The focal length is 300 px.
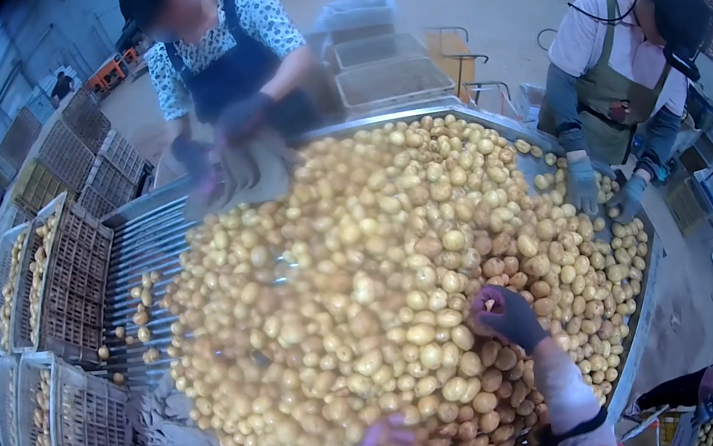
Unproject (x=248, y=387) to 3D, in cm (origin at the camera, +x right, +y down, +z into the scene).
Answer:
(-22.9, 33.1, 51.1)

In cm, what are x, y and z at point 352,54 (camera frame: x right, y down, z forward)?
(-4.0, -98.1, 152.3)

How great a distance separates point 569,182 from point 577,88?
26.7 centimetres

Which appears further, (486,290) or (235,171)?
(235,171)

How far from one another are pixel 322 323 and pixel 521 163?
68.5cm

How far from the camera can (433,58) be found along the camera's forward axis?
4.261ft

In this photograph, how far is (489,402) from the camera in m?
0.419

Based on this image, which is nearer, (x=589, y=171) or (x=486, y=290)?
(x=486, y=290)

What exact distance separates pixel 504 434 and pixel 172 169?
7.258 ft

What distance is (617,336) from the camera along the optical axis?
429mm

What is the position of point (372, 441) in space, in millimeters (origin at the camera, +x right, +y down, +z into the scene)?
(19, 341, 370)

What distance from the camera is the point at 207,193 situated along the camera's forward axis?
71.4cm

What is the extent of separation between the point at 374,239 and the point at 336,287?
13.0cm

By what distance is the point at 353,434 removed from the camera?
395 millimetres

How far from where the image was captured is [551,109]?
0.641 meters

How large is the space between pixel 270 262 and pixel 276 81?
42.5 cm

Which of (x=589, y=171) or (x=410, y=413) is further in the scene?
(x=589, y=171)

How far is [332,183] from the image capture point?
73.8 cm

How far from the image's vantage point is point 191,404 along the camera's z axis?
0.528 meters

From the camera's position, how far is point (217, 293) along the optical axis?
66.6 centimetres

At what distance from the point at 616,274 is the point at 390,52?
5.005 ft
